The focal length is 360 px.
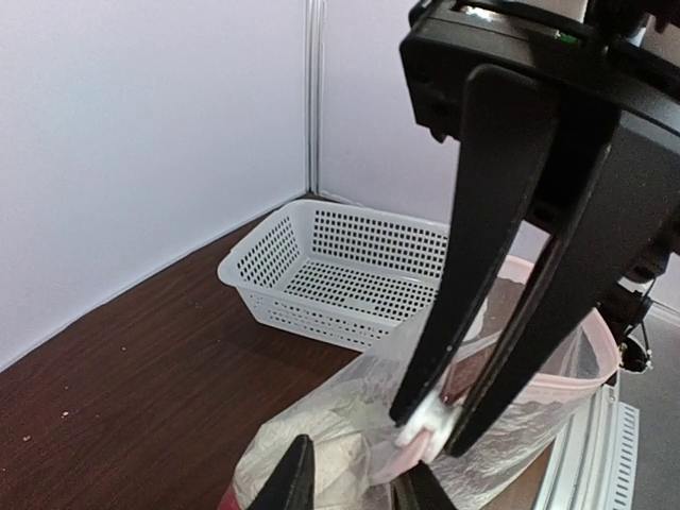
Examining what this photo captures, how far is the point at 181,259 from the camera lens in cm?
66.1

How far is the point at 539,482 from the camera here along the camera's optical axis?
31.5cm

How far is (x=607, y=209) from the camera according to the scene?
0.172 ft

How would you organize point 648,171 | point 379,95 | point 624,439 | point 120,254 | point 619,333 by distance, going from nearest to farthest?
point 648,171 < point 624,439 < point 619,333 < point 120,254 < point 379,95

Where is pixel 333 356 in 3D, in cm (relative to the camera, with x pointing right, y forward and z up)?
(-2.2, 48.2, -12.5)

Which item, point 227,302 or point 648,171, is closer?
point 648,171

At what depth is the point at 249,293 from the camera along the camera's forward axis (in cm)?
45.2

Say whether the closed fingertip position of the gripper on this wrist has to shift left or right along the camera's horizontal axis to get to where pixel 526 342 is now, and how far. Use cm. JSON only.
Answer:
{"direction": "right", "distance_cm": 3.3}

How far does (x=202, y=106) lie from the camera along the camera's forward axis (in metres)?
0.607

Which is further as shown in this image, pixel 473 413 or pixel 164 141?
pixel 164 141

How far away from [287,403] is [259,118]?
0.611 m

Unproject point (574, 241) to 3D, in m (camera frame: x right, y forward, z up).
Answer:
(0.041, 0.056, 0.004)

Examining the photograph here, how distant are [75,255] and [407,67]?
632 millimetres

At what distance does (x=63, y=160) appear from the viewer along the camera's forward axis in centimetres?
42.1

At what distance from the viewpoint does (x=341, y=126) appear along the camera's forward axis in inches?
33.63

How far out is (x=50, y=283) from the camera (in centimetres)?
45.6

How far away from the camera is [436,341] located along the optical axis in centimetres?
7.0

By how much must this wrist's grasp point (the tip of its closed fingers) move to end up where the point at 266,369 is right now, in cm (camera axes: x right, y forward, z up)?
(-11.2, 36.1, -8.5)

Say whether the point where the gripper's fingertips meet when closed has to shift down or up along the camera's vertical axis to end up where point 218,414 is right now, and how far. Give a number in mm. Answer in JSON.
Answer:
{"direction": "down", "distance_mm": 128}

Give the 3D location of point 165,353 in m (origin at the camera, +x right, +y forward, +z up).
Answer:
(-0.267, 0.462, -0.127)

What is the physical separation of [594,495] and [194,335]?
0.580 meters

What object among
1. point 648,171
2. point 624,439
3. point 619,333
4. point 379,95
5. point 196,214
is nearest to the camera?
point 648,171

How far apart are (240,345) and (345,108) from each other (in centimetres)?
62.2

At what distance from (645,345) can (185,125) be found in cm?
93.7

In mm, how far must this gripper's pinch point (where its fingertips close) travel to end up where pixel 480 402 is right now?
45

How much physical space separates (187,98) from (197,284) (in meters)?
0.349
